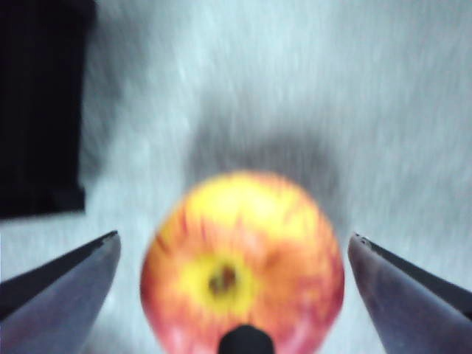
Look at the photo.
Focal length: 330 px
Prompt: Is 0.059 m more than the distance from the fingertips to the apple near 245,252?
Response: yes

